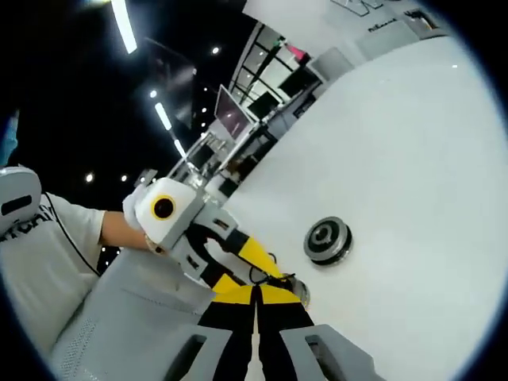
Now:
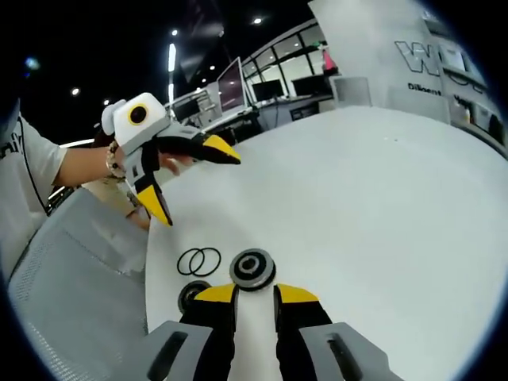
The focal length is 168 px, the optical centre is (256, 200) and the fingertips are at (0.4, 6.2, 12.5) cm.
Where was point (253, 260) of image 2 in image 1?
[325, 229]
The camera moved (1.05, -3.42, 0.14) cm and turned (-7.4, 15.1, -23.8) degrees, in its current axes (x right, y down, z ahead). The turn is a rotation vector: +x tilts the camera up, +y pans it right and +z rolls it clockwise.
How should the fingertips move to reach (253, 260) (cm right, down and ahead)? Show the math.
Same point in image 1: (325, 229)
Lens distortion: small
With the camera's turn undone = (325, 229) rotated by (7.4, -15.1, 23.8) degrees = (266, 221)
Parallax in y = 221 - 260 = -39 px
Pixels from centre = 221 - 200 = 21 px
Depth = (focal length · move down - pixels from centre · move ahead) / parallax = (168 · (-3.42) - 21 · 0.14) / (-39) = (-574.56 - 2.94) / (-39) = -577.5 / (-39) = 14.8 cm
Right of the camera ≈ -0.2 cm
Down from the camera ≈ 5.5 cm
Offset = (right, down, depth) - fingertips = (-0.2, 5.5, 14.8) - (0.4, 6.2, 12.5) = (-0.6, -0.7, 2.3) cm
Is that point where the fingertips would close? no
